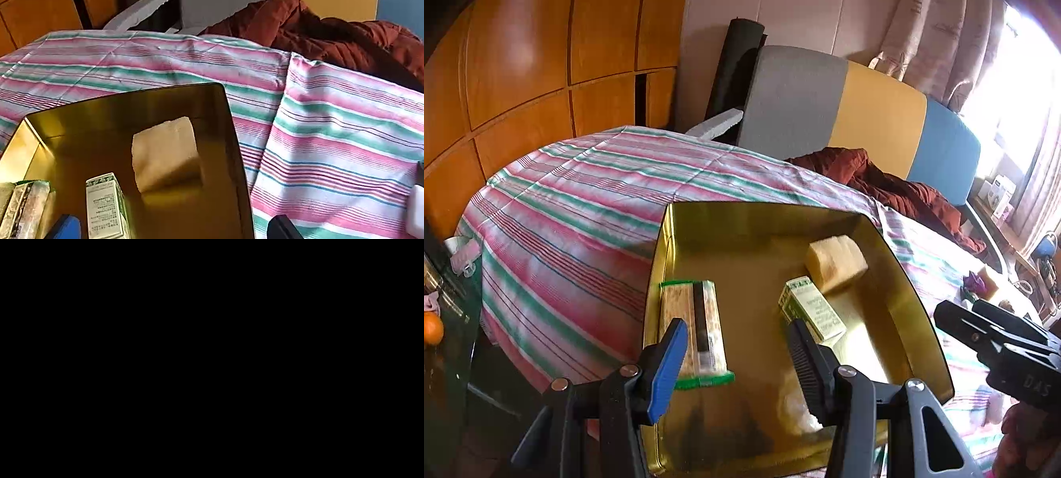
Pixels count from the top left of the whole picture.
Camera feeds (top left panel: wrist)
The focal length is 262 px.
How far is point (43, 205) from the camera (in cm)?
27.4
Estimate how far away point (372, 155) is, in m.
0.246
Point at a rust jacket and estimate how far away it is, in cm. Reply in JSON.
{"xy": [344, 38], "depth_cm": 43.2}
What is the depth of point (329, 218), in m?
0.207
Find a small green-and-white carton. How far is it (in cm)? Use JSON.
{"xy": [107, 212], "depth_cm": 22.2}
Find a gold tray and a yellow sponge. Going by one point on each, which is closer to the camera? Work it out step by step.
Gold tray: at (216, 228), depth ≈ 23.0 cm
Yellow sponge: at (166, 153), depth ≈ 25.5 cm
Depths: 23.0 < 25.5
Closer to the camera: gold tray
